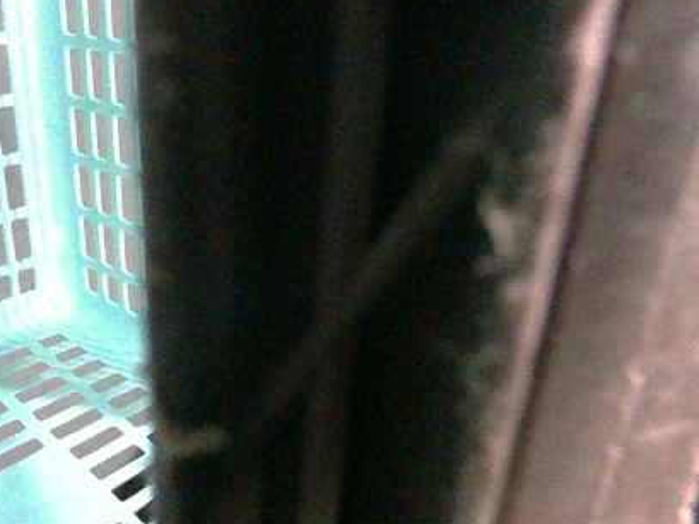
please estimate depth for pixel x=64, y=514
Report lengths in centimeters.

23.3 centimeters, roughly.

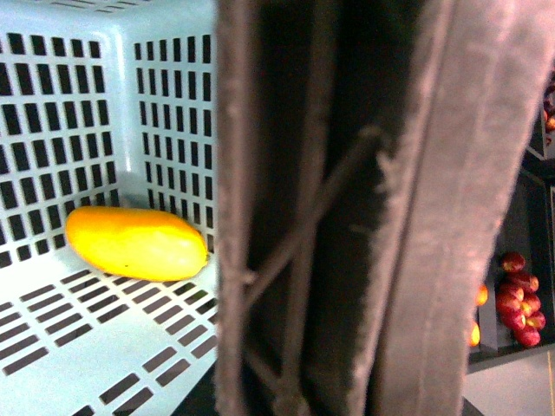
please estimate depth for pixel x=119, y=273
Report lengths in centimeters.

27.9 centimeters, roughly.

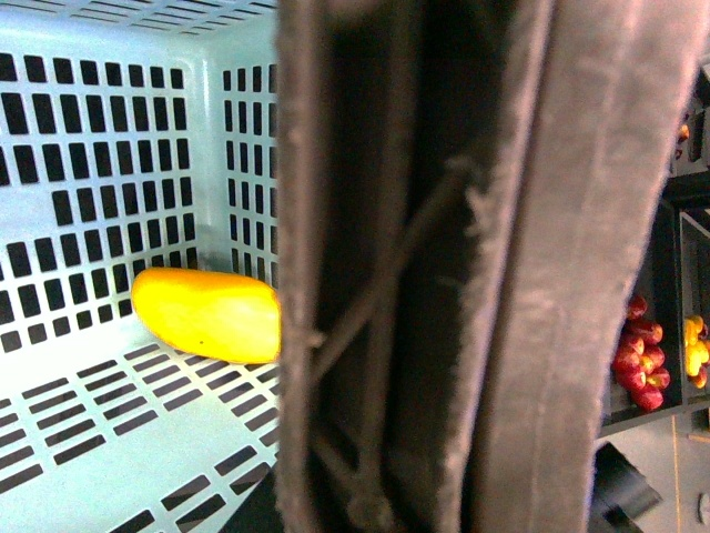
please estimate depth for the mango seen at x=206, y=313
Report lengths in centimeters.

27.3 centimeters, roughly.

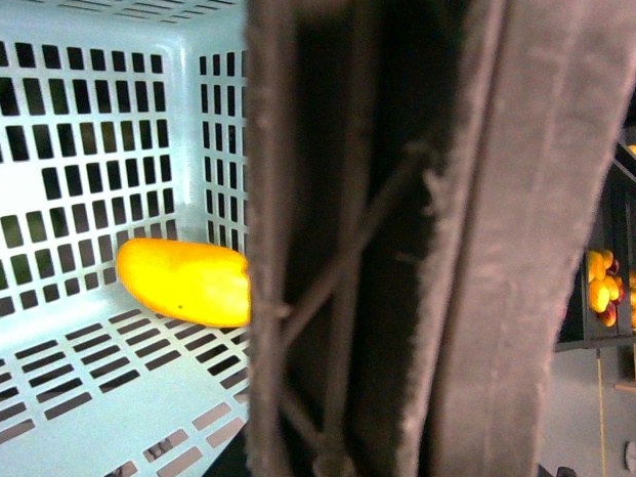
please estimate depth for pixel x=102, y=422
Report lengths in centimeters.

22.5 centimeters, roughly.

